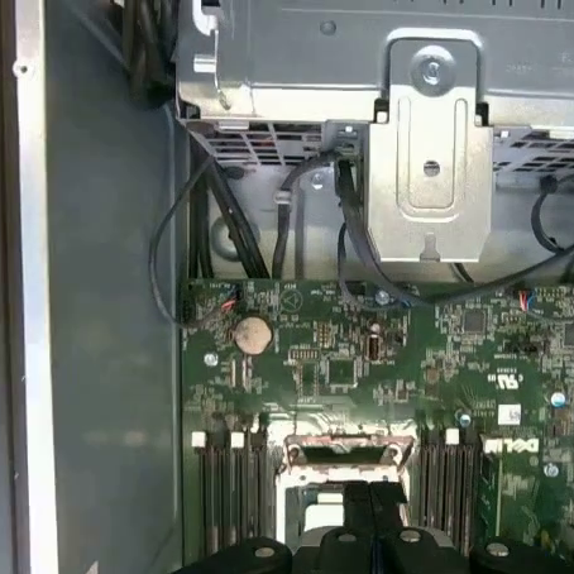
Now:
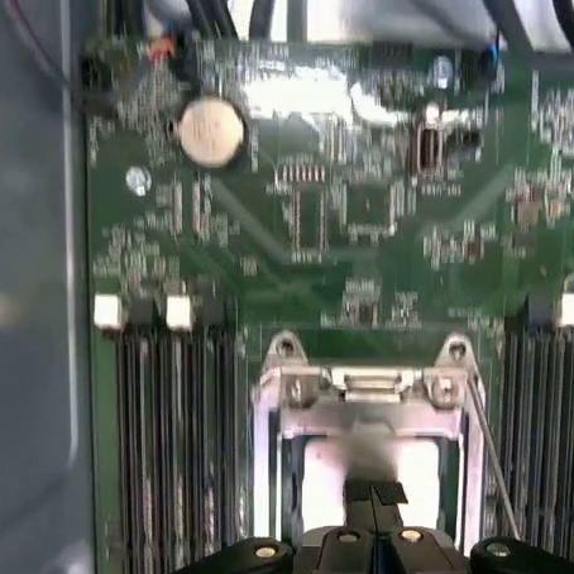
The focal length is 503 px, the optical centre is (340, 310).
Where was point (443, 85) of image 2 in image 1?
[384, 304]
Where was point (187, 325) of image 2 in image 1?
[241, 446]
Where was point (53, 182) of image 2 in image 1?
[168, 369]
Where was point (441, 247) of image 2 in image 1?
[383, 394]
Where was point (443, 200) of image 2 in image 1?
[384, 367]
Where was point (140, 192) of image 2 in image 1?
[212, 365]
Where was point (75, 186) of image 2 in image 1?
[176, 365]
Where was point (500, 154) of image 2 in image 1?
[417, 341]
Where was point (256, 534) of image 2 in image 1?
hidden
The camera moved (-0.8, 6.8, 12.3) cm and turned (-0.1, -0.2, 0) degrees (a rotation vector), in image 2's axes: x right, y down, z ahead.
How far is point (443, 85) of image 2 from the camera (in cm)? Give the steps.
In image 1: (384, 304)
Lens distortion: small
With the camera's turn undone = (384, 304) rotated by (0.1, 0.2, 0) degrees = (386, 303)
Shift in y = 303 - 85 = 218 px
Pixels from centre = 303 - 310 = -7 px
Depth = (focal length × move down - pixels from centre × move ahead) / shift = (503 × 6.8 - (-7) × 12.3) / 218 = (3420.4 - (-86.1)) / 218 = 3506.5 / 218 = 16.1 cm
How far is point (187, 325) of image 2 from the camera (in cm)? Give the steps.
In image 1: (241, 446)
Lens distortion: small
With the camera's turn undone = (241, 446) rotated by (0.1, 0.2, 0) degrees = (243, 445)
Shift in y = 445 - 325 = 120 px
Pixels from centre = 445 - 310 = 135 px
Depth = (focal length × move down - pixels from centre × move ahead) / shift = (503 × 6.8 - 135 × 12.3) / 120 = (3420.4 - 1660.5) / 120 = 1759.9 / 120 = 14.7 cm
